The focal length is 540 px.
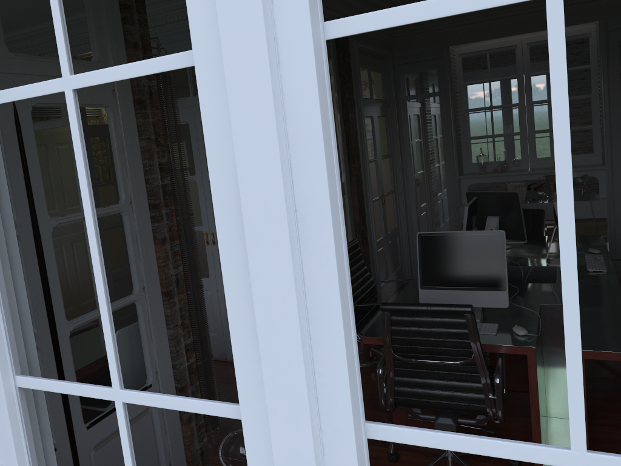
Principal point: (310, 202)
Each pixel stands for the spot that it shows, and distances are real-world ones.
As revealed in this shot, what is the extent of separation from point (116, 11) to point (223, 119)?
6.78 feet

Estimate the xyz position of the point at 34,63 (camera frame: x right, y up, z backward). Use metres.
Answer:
(-1.07, 0.54, -2.09)

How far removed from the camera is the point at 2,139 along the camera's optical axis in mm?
1975

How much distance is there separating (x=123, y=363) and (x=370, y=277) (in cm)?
211

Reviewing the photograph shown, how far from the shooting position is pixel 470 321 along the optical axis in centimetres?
236

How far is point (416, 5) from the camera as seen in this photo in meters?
0.64

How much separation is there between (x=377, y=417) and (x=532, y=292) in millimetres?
1256

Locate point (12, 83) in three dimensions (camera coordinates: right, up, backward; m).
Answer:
(-1.12, 0.45, -2.02)

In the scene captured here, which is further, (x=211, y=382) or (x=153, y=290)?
(x=211, y=382)

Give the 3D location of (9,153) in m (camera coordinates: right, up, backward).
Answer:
(-1.12, 0.18, -1.99)

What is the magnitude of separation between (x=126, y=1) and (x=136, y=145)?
2.23 ft

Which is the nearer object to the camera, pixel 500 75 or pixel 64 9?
pixel 64 9

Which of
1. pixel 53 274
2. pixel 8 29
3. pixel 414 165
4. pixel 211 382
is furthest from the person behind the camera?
pixel 414 165

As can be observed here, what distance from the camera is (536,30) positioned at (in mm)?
5579

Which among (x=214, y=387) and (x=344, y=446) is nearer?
(x=344, y=446)

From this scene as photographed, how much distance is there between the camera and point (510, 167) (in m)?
6.20

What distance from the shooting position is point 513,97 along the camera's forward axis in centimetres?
610

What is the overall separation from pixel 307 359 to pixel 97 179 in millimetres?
1919

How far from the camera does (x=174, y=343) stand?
273 cm

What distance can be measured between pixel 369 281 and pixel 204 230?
1459mm

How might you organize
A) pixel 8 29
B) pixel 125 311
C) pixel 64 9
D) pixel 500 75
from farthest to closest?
pixel 500 75
pixel 8 29
pixel 64 9
pixel 125 311

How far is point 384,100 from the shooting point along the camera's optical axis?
604cm

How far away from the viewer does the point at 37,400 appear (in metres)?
1.22
